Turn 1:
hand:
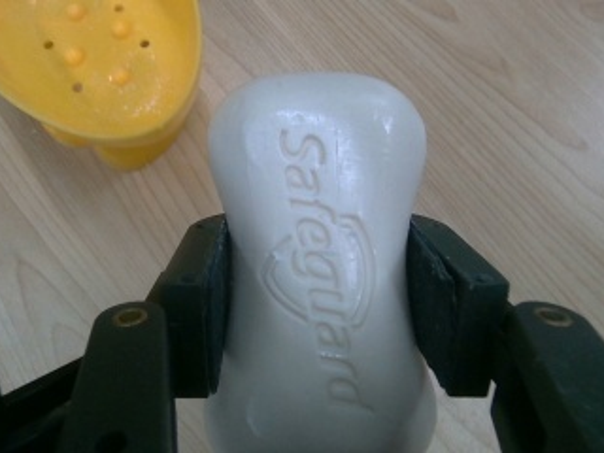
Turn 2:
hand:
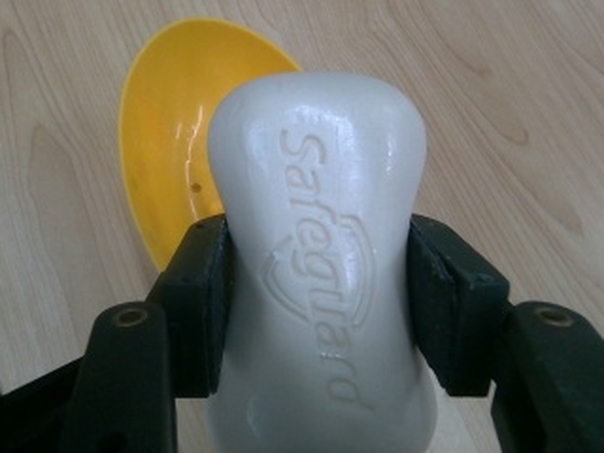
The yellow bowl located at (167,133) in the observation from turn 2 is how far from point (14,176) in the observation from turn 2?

Looks like 9.1 centimetres.

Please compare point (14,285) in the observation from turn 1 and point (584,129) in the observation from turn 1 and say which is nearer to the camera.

Point (14,285) in the observation from turn 1.

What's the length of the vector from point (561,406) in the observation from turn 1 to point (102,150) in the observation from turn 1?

My estimate is 16.5 centimetres.

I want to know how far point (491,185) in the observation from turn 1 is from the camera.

Depth: 17.8 centimetres.

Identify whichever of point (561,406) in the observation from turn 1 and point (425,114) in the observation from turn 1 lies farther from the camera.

It would be point (425,114) in the observation from turn 1.

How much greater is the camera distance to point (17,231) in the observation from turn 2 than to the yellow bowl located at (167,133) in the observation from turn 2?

Something like 2.5 centimetres.

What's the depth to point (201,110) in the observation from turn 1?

The camera is 18.1 centimetres from point (201,110) in the observation from turn 1.

